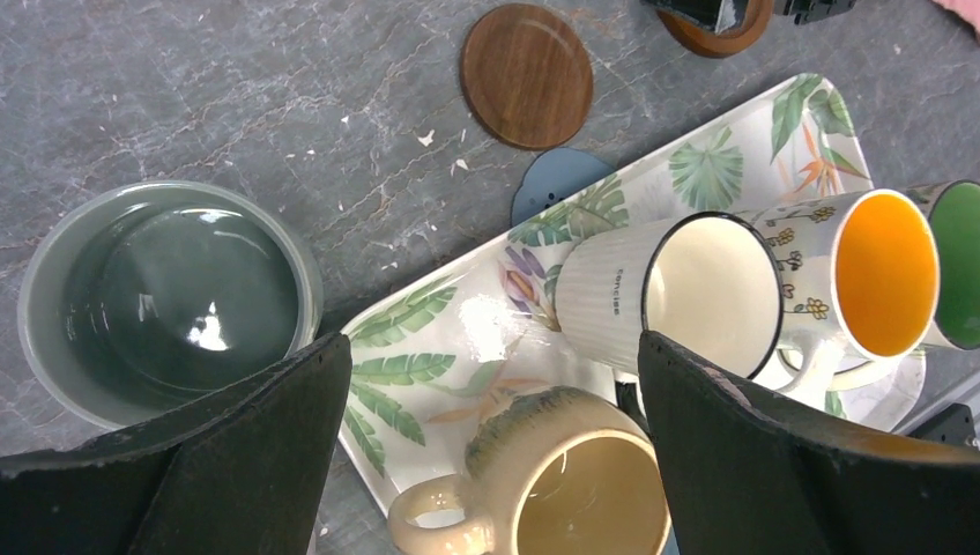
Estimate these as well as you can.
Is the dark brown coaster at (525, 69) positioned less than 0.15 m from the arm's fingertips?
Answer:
no
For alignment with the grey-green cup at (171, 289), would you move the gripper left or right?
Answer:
left
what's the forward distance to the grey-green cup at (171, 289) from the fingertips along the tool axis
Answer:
about 7.1 cm
